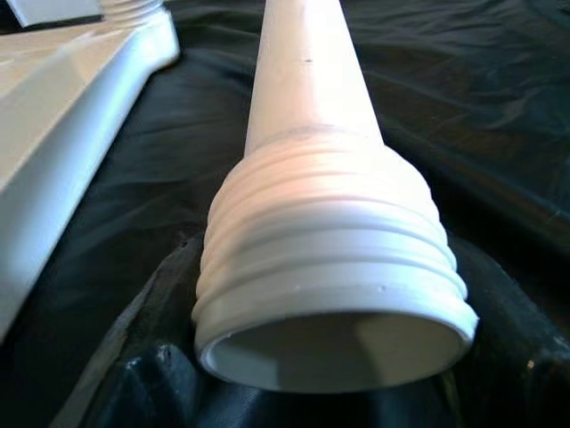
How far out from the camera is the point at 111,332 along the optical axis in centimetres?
6.1

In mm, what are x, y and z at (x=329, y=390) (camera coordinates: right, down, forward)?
(9, 39, 74)

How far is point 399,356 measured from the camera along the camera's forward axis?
7.0 centimetres

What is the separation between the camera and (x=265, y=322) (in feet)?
0.172

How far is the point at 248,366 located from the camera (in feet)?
0.230

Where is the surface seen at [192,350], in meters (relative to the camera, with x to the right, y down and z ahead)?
(-0.016, 0.025, 0.061)

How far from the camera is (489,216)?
0.459 ft

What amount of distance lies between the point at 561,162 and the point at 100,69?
10.14 inches

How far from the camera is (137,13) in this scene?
27.4cm

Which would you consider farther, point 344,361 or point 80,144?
point 80,144

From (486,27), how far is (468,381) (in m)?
0.378

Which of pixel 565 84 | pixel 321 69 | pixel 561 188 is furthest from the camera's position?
pixel 565 84

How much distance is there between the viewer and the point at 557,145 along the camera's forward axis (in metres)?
0.173

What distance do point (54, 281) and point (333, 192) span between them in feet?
0.417

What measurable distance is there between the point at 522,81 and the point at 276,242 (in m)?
0.258

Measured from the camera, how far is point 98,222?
0.517 feet

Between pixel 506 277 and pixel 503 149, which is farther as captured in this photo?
pixel 503 149

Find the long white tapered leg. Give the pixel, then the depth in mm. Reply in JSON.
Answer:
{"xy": [313, 108], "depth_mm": 87}
